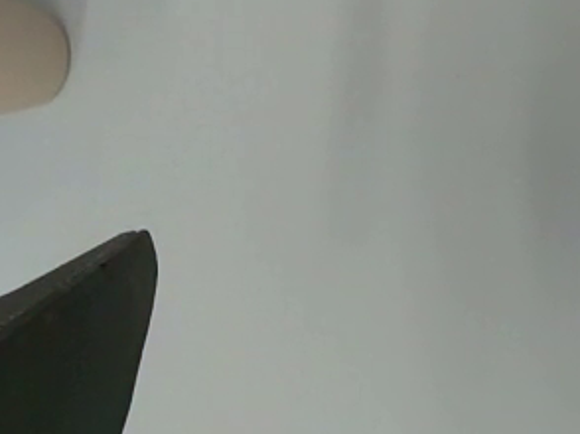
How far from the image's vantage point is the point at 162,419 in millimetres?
413

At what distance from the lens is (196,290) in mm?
394

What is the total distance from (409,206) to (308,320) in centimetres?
7.4

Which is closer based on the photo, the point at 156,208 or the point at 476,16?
the point at 476,16

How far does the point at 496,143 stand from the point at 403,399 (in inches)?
4.63

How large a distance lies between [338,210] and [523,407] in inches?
4.49

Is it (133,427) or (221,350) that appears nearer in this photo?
(221,350)

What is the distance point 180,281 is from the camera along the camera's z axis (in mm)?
400

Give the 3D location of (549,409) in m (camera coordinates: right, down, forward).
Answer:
(0.102, 0.076, 0.300)

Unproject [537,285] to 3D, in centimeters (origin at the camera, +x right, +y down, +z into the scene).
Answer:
(9.8, 2.7, 29.8)

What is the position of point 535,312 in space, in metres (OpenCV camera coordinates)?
(0.097, 0.038, 0.299)

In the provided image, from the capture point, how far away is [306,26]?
1.139ft

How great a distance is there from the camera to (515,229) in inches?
11.85

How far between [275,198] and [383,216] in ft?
0.19

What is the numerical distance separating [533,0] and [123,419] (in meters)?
0.23

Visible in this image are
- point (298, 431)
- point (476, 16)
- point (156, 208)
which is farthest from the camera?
point (156, 208)

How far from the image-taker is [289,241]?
1.186ft

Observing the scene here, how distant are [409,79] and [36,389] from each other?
24.4 cm

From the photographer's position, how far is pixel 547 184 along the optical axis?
292 mm

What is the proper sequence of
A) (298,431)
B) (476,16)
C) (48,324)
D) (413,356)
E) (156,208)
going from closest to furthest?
1. (48,324)
2. (476,16)
3. (413,356)
4. (298,431)
5. (156,208)

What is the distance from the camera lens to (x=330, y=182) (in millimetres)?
347

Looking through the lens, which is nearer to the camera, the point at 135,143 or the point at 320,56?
the point at 320,56

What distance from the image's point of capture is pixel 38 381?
0.350 ft
